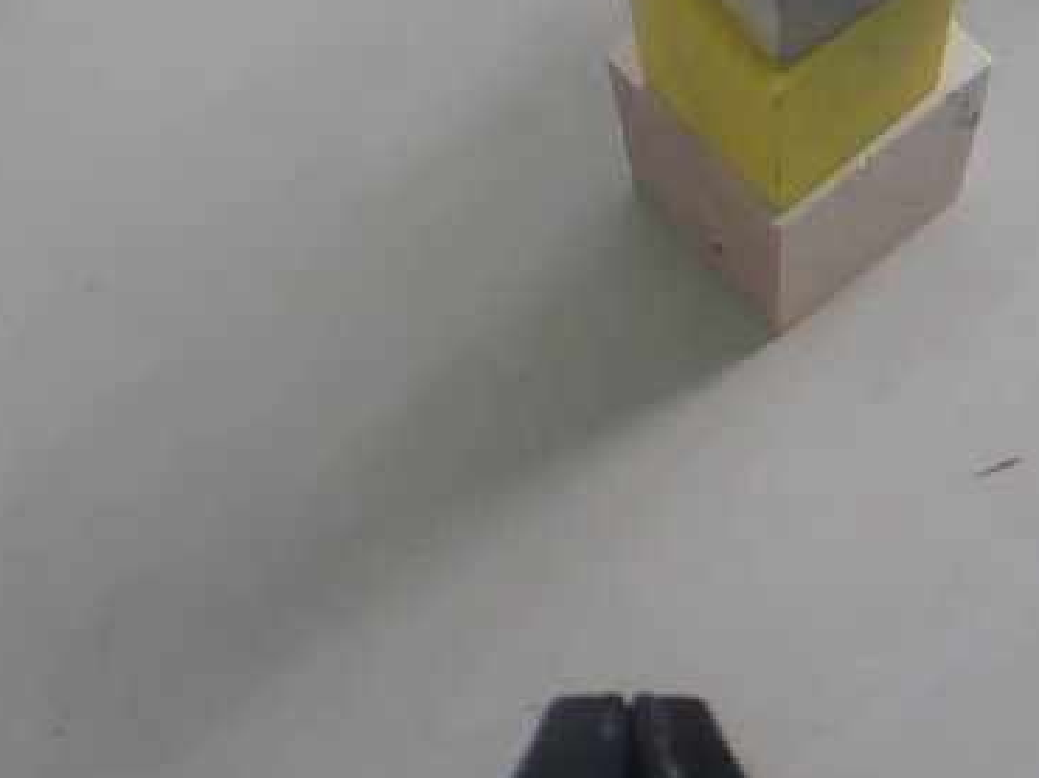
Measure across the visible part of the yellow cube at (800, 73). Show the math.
Actual size ≈ 8.1 cm
Edge pixels: (643, 64), (938, 81)
Size in pixels = sqrt((938 - 643)^2 + (81 - 64)^2) = 295 px
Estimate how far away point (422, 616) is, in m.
0.439
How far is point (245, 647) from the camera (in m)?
0.442
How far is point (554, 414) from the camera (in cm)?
45.6
